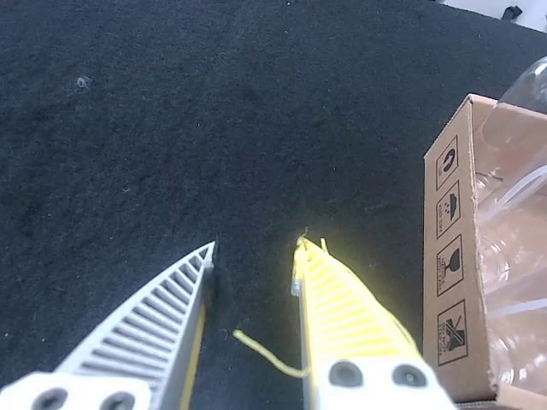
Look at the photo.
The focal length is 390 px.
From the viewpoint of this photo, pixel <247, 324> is 16.1 centimeters away.
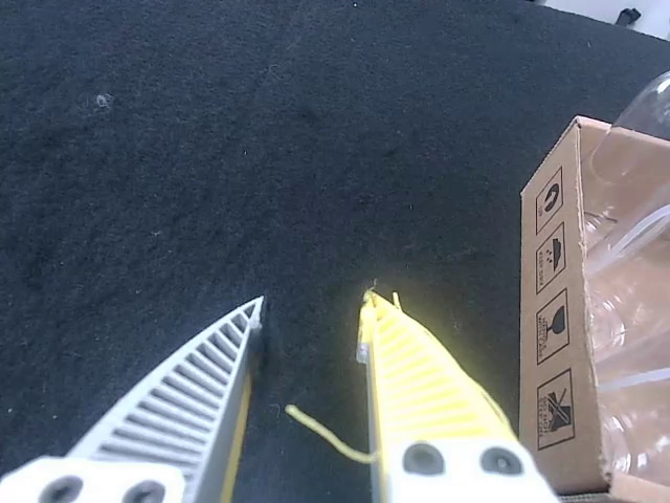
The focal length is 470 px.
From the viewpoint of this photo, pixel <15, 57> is 25.6 centimeters away.
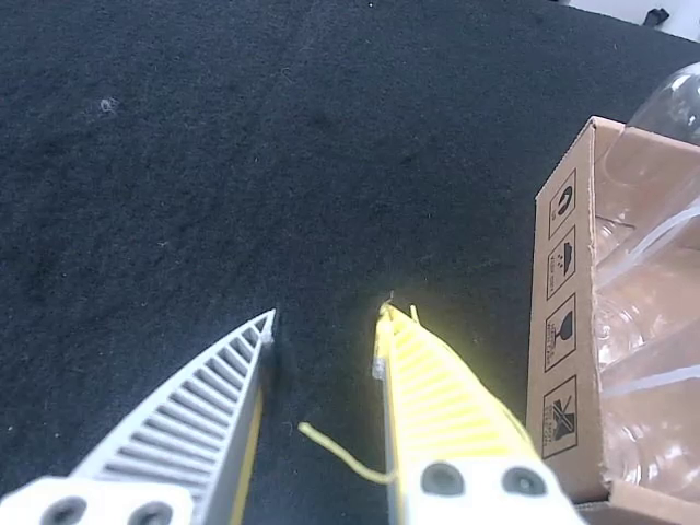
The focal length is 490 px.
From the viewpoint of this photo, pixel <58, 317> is 17.2 centimeters away.
